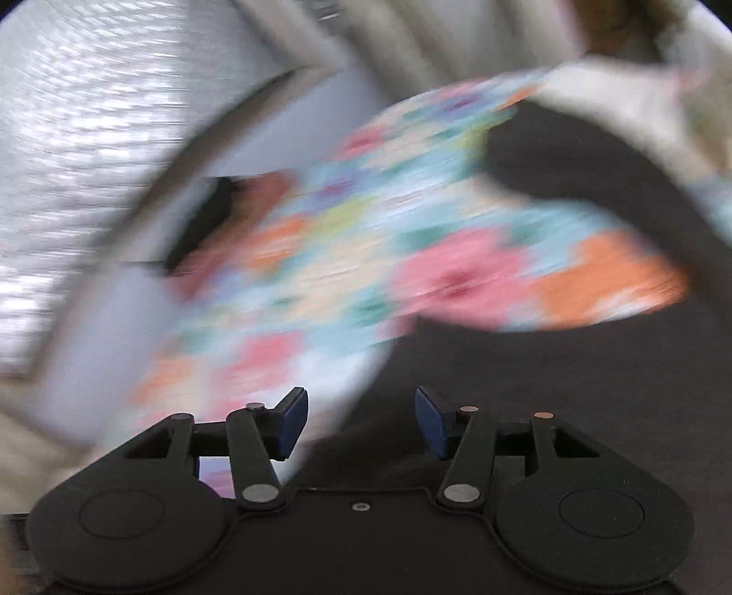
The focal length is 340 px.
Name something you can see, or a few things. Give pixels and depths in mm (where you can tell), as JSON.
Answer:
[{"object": "sleeve", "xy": [572, 155], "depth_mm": 307}, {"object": "red-brown box", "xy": [256, 192], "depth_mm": 824}, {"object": "grey woven panel", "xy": [69, 114]}, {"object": "garment", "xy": [564, 374], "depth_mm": 218}, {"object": "bedspread", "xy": [366, 256], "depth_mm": 470}]

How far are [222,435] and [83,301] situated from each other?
1092mm

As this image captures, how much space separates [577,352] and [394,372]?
161mm

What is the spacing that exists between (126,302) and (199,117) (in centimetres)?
60.9

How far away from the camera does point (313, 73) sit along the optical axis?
1.089m

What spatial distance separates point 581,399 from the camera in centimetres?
20.1

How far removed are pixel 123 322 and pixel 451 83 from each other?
1.457m

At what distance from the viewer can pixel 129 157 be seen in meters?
0.742

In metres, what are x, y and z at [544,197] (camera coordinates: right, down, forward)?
(0.213, -0.140, 0.344)

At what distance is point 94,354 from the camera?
33.66 inches

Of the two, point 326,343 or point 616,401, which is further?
point 326,343

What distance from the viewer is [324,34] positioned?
41.55 inches

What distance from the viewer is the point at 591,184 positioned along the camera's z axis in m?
0.286

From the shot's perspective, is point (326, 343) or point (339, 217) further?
point (339, 217)

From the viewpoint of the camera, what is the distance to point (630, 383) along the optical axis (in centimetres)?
18.3

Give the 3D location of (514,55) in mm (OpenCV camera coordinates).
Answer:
(546, -935, 872)

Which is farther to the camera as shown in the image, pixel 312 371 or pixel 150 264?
pixel 150 264

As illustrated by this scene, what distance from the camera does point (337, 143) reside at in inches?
48.77
